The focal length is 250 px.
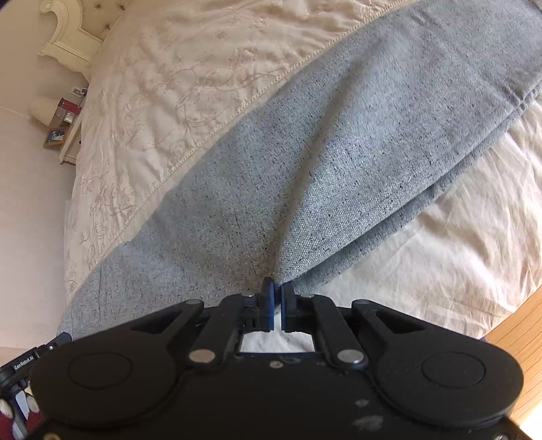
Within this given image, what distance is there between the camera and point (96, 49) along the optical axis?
3.526ft

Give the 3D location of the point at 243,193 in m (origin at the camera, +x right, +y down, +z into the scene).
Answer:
(-0.027, -0.023, 0.200)

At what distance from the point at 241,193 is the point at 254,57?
218mm

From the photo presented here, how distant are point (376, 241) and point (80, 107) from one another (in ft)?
6.244

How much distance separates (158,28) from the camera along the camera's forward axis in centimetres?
57.1

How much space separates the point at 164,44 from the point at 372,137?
2.067ft

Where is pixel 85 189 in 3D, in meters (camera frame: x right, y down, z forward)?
(-0.500, -0.087, 0.517)

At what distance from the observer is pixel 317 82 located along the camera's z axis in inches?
7.27

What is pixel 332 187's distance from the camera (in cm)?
15.5

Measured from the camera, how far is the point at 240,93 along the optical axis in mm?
283

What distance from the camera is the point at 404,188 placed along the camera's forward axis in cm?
14.4

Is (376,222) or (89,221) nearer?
(376,222)

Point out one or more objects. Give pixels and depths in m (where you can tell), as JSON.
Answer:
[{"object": "pants", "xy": [338, 162], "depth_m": 0.155}, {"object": "headboard", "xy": [68, 37]}]

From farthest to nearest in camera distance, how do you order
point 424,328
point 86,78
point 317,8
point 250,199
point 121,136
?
1. point 86,78
2. point 121,136
3. point 317,8
4. point 250,199
5. point 424,328

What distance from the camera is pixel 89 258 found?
17.17 inches

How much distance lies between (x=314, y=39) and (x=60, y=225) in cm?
166.2

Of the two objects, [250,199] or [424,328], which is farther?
[250,199]

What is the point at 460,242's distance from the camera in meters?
0.146
